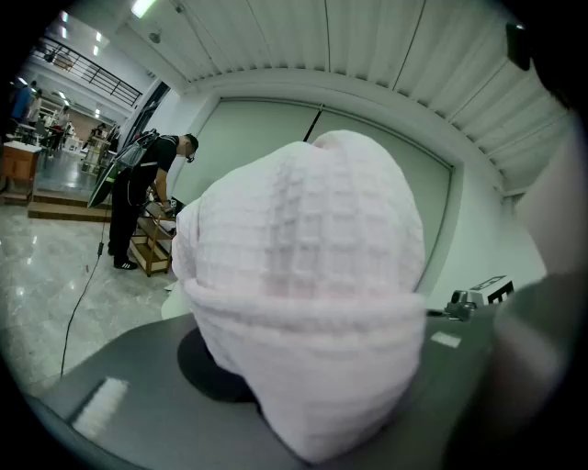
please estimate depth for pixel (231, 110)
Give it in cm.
Approximately 158 cm.
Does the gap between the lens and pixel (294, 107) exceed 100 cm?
Yep
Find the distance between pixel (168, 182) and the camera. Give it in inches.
65 in from the camera.
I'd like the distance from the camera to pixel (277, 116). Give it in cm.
Somewhere near 143 cm.
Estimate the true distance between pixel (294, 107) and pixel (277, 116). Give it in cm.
Looks like 24 cm.
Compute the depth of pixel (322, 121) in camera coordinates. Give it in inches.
Depth: 51 in.
